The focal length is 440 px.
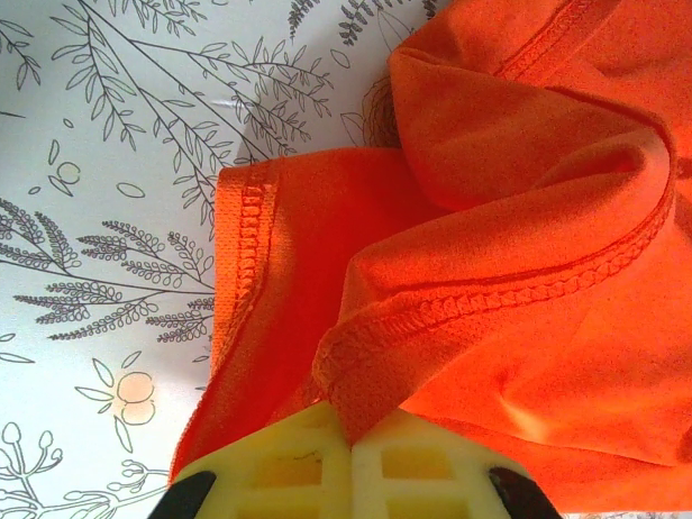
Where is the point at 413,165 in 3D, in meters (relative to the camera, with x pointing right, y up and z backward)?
(0.024, 0.033, -0.154)

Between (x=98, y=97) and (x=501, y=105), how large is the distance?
4.87 inches

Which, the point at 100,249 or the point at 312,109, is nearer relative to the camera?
the point at 100,249

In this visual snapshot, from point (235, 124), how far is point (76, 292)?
0.07 meters

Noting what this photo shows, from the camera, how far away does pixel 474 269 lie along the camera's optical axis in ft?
0.29

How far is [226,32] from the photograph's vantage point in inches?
5.64

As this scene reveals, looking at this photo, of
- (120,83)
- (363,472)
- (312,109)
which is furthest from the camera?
(312,109)

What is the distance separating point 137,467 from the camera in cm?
13.8

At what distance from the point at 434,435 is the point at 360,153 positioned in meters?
0.11

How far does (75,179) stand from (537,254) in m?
0.12

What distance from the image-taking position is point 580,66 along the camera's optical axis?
17.8 centimetres

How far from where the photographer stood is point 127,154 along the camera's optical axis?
0.430 ft

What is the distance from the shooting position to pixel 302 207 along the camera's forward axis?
0.14 m

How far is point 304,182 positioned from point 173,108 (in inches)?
1.85

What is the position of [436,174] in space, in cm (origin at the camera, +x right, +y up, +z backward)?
(3.0, 2.8, -14.6)

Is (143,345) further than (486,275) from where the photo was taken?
Yes

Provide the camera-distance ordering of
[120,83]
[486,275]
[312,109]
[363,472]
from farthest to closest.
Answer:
[312,109] > [120,83] > [486,275] > [363,472]

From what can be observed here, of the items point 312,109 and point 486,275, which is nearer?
point 486,275

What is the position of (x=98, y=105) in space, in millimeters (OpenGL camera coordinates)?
(-72, 45, -126)

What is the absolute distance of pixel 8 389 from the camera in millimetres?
119

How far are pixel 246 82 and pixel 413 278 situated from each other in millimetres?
98

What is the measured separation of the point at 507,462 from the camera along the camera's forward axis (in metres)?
0.07

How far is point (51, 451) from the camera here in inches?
4.94
